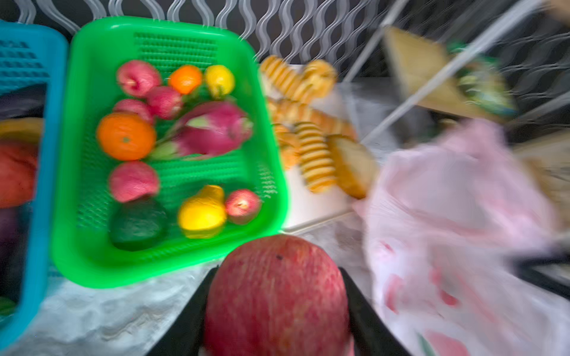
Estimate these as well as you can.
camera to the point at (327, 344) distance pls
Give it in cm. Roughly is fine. roughly 6 cm
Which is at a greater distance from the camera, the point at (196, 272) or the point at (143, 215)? the point at (196, 272)
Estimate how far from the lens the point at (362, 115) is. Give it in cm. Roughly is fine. roughly 56 cm
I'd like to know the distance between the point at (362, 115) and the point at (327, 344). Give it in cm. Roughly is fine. roughly 58 cm
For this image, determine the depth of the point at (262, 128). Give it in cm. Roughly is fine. roughly 33 cm
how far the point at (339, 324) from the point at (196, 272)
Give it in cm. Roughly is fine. roughly 30 cm
